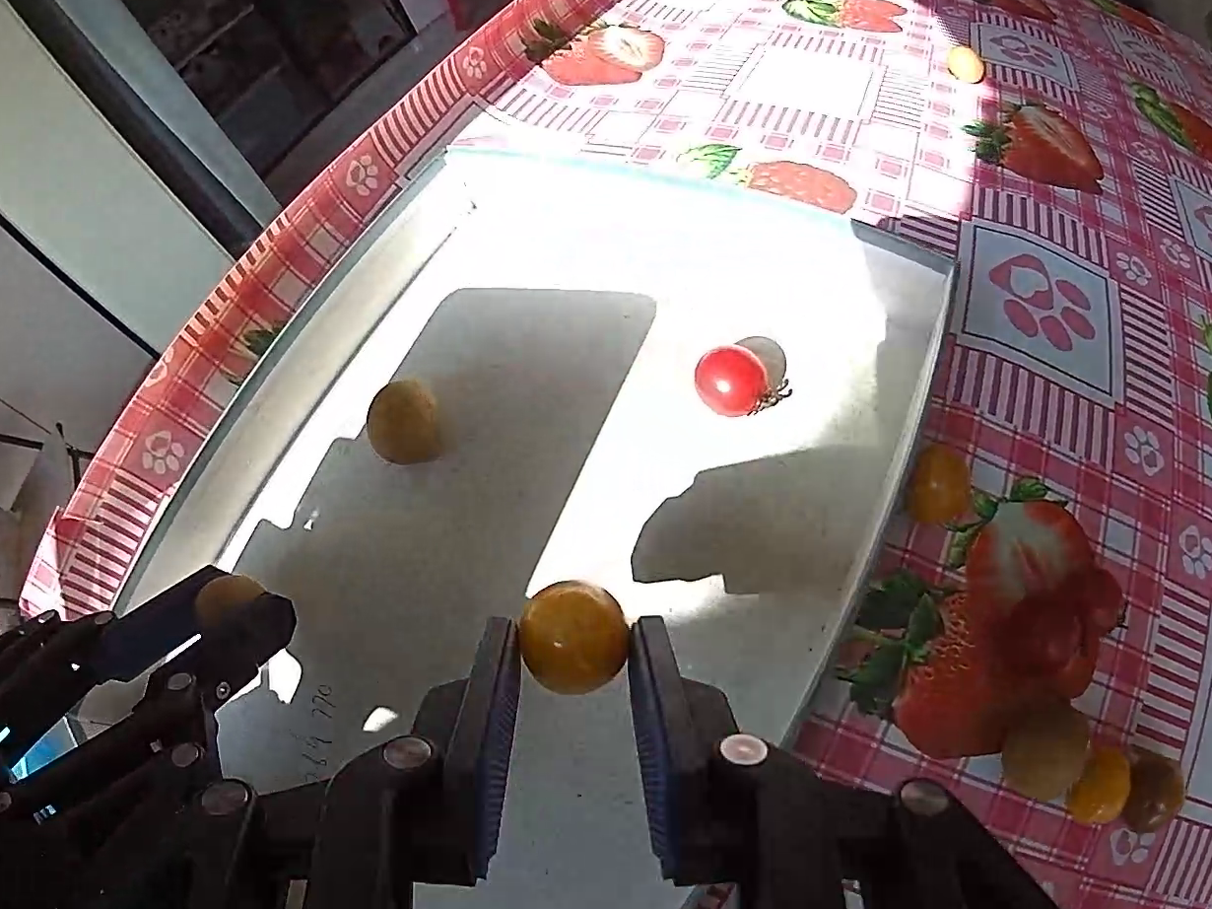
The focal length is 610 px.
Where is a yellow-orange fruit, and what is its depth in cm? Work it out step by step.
Position in the image: (573, 636)
Opposite edges: (572, 580), (572, 695)
Apparent span = 695 − 580 = 115 px
Actual span ≈ 2.2 cm
Depth = focal length × actual span / apparent span = 610 × 2.2 / 115 = 11.7 cm
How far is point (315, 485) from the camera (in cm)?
21.0
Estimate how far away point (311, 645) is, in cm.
18.3
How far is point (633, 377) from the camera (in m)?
0.192
